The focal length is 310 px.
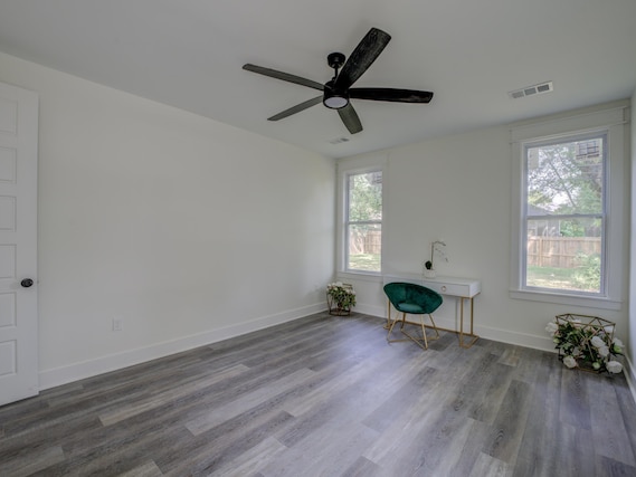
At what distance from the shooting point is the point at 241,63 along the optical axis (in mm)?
2480

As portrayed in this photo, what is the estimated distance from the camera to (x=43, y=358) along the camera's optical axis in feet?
8.45

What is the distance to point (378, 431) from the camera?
2045 mm

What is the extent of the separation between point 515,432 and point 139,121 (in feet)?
13.4

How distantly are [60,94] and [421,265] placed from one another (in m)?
4.42

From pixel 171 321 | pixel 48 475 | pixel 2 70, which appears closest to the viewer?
pixel 48 475

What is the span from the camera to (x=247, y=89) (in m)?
2.90

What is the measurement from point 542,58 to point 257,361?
362 centimetres

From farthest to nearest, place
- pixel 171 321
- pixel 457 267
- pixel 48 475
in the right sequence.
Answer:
1. pixel 457 267
2. pixel 171 321
3. pixel 48 475

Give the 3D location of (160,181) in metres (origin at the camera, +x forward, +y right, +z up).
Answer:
(3.25, -1.65, 0.60)

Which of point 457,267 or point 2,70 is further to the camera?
point 457,267

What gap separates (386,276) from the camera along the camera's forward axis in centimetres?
452

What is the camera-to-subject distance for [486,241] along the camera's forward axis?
3886 millimetres

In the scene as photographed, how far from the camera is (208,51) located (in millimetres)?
2340

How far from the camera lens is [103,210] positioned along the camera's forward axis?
9.46 ft

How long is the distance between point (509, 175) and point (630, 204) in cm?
112

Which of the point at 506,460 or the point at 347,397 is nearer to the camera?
the point at 506,460

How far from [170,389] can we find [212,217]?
1.88 m

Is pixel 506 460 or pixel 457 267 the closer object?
pixel 506 460

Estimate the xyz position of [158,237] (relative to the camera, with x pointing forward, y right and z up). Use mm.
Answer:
(3244, -1670, 12)

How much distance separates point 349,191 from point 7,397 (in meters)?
4.68

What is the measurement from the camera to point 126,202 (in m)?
3.02

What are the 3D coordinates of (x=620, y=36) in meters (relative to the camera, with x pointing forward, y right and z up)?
(2.09, 2.07, 1.38)
